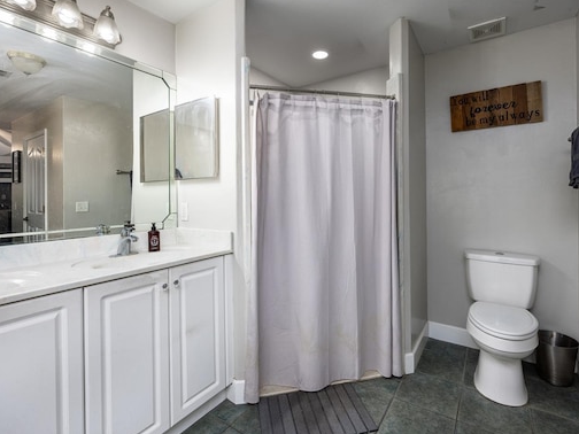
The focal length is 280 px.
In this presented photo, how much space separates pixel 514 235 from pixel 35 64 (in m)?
3.14

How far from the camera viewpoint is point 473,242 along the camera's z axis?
2.19 m

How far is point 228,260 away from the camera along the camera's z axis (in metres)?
1.73

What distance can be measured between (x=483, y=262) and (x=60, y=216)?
2.68 meters

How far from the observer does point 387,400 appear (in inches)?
66.7

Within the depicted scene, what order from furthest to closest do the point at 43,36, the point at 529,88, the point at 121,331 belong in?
the point at 529,88
the point at 43,36
the point at 121,331

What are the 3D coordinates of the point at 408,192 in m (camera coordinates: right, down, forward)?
(0.86, -0.18, 1.96)

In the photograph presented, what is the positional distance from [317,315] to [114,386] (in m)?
1.05

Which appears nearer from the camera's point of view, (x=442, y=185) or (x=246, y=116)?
(x=246, y=116)

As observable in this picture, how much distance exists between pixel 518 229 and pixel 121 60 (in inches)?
116

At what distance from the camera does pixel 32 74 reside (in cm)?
148

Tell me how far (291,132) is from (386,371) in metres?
1.70

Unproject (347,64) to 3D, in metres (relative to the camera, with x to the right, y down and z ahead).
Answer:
(0.56, -1.43, 2.61)

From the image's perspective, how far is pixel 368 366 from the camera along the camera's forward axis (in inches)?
75.6

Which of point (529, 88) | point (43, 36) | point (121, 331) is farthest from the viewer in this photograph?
point (529, 88)

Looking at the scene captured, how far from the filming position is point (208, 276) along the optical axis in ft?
5.34

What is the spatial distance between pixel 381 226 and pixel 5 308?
179cm

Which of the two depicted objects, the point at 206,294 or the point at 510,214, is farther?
the point at 510,214

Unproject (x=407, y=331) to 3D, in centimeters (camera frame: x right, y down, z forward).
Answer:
(85, 81, 196)

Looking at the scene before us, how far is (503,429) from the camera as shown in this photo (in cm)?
142

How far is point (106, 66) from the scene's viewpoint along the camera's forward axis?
174 cm

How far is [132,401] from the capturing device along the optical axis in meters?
1.29
